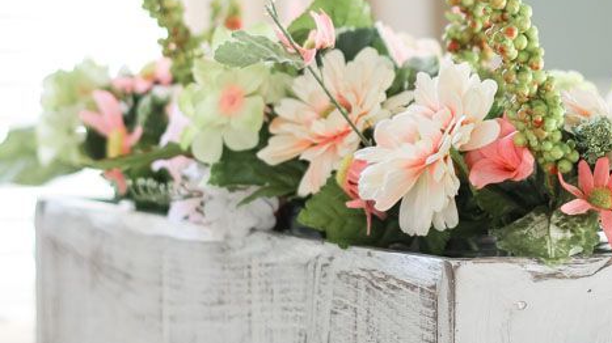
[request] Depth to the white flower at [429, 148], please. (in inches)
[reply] 54.3in.
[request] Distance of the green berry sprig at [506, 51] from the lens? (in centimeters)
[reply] Depth: 134.2cm.
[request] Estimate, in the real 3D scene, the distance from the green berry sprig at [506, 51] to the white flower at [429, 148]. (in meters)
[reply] Somewhere around 0.072m.
